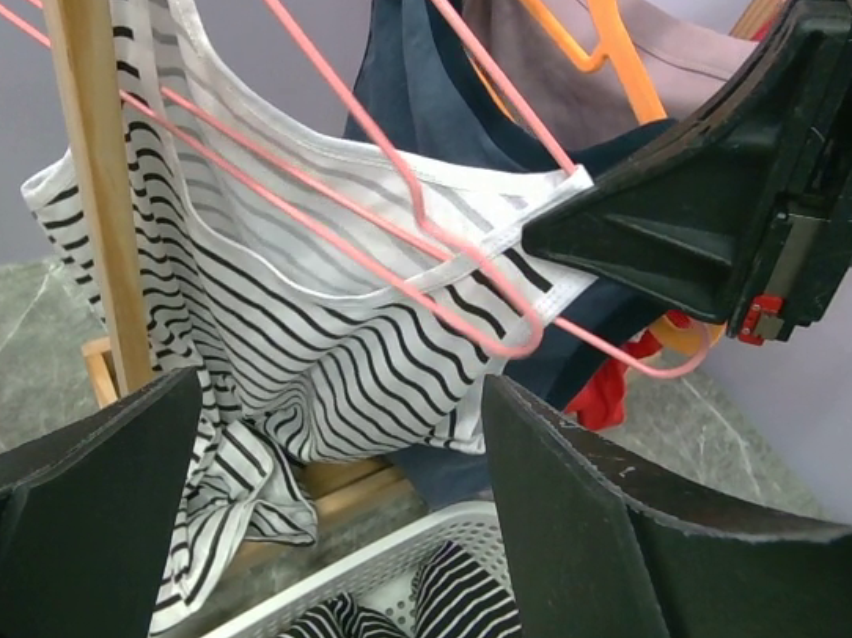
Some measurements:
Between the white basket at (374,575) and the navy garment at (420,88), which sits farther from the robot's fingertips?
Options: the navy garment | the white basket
the white basket
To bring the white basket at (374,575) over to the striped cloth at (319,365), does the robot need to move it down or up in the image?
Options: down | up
up
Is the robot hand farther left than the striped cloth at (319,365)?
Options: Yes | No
No
